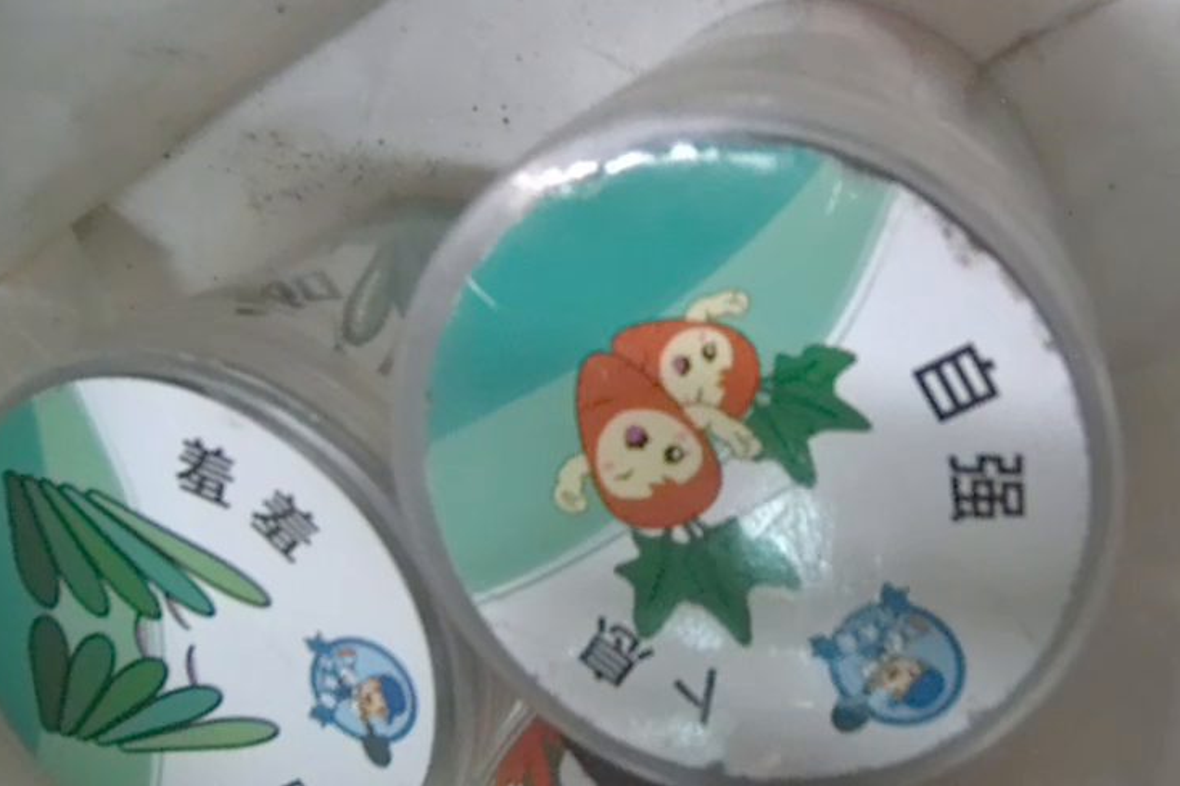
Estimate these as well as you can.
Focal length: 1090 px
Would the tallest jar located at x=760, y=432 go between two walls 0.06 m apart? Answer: no
